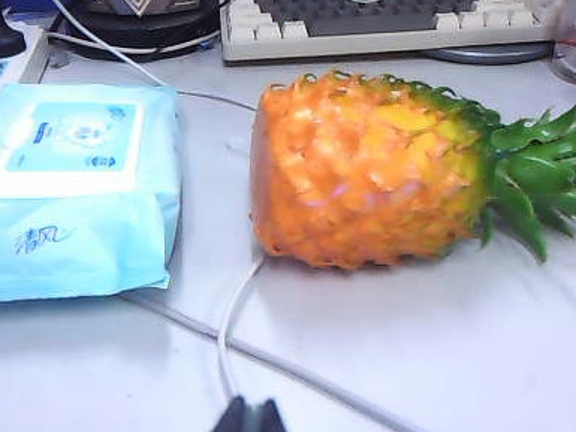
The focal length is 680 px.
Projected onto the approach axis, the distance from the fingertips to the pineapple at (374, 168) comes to 208 millimeters.
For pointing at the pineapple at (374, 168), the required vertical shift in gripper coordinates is down.
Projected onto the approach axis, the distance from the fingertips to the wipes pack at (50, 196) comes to 215 millimeters.
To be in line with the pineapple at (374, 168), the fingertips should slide 33 millimeters right.
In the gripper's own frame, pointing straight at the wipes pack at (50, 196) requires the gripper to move down.
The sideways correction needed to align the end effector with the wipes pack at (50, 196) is 126 millimeters left.
